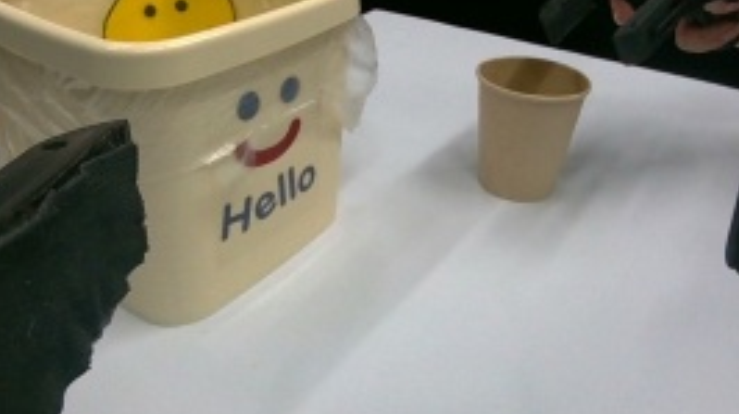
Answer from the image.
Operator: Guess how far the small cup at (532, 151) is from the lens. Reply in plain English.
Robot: 386 mm or so.
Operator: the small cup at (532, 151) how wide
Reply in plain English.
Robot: Probably around 59 mm.
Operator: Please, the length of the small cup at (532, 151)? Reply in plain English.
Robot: 99 mm end to end.
